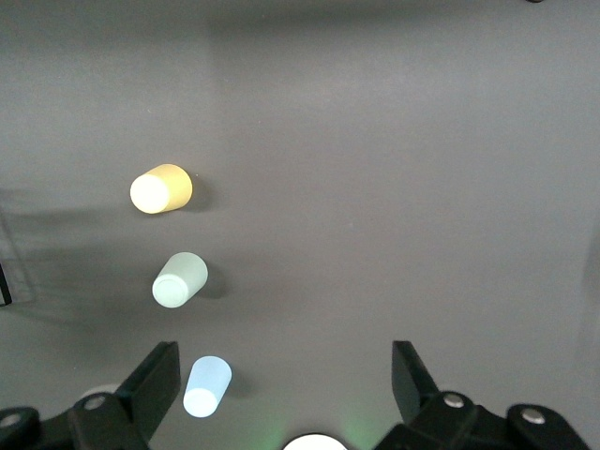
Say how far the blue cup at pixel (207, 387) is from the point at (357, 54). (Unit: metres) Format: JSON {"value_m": 0.593}
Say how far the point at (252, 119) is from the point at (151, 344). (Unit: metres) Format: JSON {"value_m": 0.452}
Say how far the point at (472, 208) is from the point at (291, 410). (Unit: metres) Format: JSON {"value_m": 0.513}
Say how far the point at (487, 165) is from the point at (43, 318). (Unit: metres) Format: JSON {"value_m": 0.832}
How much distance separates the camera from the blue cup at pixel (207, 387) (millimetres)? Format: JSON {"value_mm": 609}
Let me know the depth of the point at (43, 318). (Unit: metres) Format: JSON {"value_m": 0.658}
